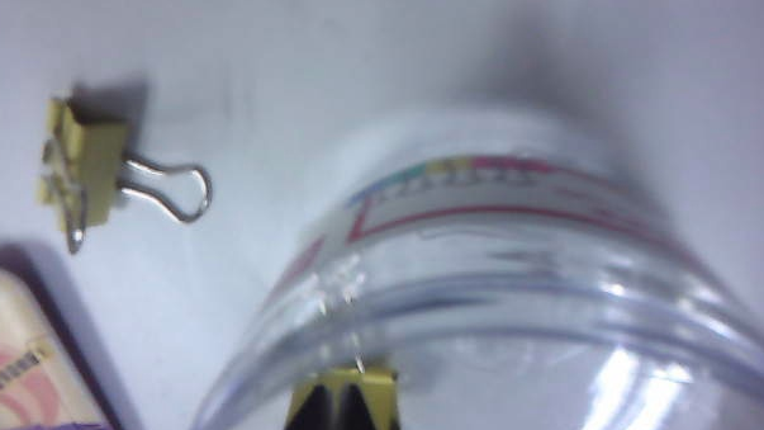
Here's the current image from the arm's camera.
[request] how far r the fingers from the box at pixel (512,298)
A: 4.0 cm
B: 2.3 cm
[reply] A
